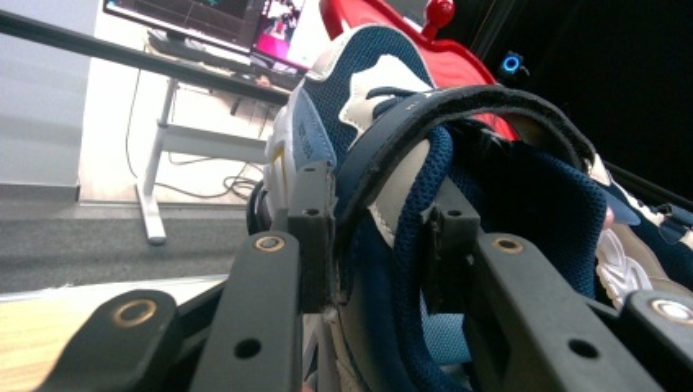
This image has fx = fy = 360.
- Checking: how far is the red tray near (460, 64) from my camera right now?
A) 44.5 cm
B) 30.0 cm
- A
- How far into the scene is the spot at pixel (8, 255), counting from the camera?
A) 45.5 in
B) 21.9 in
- A
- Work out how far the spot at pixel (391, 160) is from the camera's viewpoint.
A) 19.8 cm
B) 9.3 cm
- B
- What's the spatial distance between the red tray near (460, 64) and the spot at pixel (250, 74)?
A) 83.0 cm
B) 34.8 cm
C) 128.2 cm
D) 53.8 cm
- C
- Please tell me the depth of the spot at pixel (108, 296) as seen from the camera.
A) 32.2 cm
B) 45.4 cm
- B
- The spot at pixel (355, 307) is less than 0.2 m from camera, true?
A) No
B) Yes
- B
